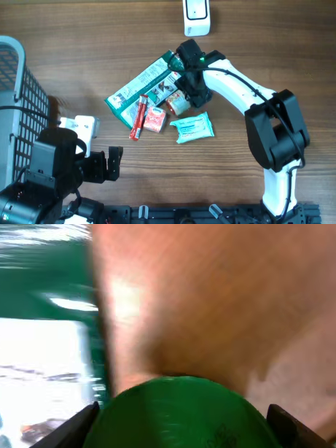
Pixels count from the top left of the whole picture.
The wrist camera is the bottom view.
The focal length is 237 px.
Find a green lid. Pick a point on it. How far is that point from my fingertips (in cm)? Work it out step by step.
Where the fingertips would meet: pixel (183, 416), depth ≈ 9.5 cm
Green lid: pixel (182, 417), depth ≈ 7.9 cm
Ahead = object depth - fingertip depth = 7.9 - 9.5 = -1.6 cm
Right of the fingertips ≈ 0.0 cm
Down from the fingertips ≈ -0.5 cm
Straight-line distance = sqrt(ahead^2 + right^2 + down^2) = sqrt((-1.6)^2 + 0.0^2 + (-0.5)^2) = 1.7 cm
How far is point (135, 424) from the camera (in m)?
0.077
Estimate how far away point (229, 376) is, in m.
0.111
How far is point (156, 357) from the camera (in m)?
0.114
